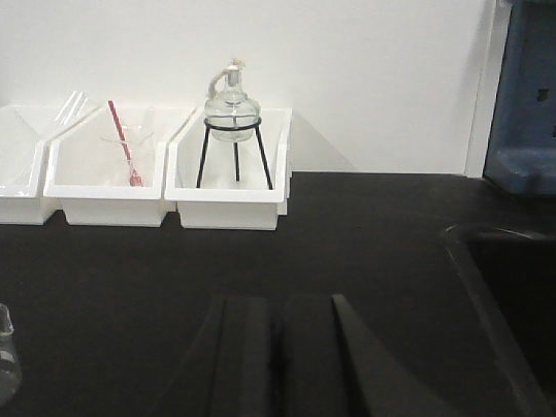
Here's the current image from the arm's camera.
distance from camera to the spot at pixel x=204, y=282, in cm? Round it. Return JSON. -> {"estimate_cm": 60}
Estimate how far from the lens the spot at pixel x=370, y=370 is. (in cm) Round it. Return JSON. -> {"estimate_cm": 9}
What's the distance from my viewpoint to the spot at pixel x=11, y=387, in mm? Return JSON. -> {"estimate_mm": 440}
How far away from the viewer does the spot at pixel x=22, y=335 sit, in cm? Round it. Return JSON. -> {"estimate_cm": 52}
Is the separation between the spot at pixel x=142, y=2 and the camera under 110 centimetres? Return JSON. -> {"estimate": true}
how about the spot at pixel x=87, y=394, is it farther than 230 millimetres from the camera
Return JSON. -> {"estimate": true}
